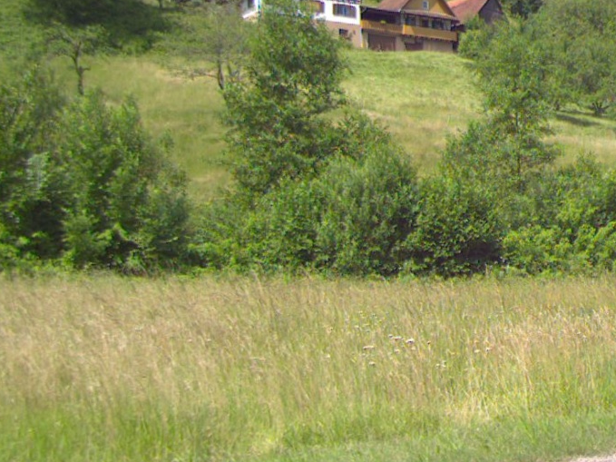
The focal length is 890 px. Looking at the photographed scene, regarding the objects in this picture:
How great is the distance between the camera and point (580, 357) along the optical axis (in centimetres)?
700

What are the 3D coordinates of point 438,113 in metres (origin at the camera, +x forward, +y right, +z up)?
(70.91, 10.37, 9.04)

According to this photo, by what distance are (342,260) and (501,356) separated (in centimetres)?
2106

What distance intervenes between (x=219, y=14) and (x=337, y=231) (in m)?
33.9

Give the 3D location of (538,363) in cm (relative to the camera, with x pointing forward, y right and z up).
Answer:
(693, 181, -102)

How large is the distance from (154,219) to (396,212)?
719 cm

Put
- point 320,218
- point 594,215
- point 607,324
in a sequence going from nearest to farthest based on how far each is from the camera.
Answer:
1. point 607,324
2. point 320,218
3. point 594,215

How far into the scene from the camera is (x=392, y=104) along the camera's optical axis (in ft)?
231

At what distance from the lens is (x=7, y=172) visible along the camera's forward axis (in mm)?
29001

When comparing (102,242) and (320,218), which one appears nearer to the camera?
(320,218)

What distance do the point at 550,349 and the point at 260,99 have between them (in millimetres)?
34933

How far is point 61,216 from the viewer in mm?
29202

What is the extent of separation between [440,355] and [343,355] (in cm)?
83

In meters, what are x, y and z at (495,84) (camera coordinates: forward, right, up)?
(41.45, 8.83, 6.66)

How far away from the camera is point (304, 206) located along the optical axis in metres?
28.1

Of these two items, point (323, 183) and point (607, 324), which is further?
point (323, 183)

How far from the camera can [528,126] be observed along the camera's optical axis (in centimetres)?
4118

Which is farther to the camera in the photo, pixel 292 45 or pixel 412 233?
pixel 292 45

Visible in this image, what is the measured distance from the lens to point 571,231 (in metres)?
28.2

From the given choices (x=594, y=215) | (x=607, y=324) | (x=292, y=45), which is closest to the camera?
(x=607, y=324)

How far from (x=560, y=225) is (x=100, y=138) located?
47.2 feet

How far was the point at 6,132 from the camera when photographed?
27019mm

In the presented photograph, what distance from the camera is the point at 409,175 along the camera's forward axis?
94.0ft
